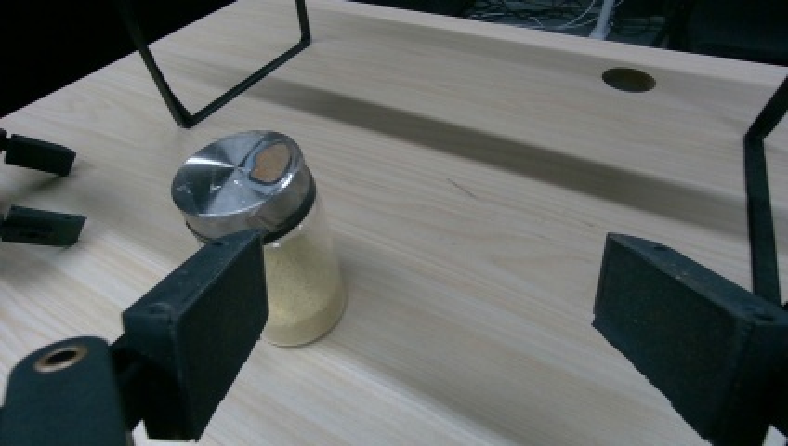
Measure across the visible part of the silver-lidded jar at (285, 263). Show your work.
Real size ≈ 11.5 cm
Endpoints: (218, 140), (324, 334)
Size in pixels = sqrt((324 - 218)^2 + (334 - 140)^2) = 221 px
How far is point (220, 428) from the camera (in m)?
0.199
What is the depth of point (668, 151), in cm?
32.5
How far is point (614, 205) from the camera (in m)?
0.288
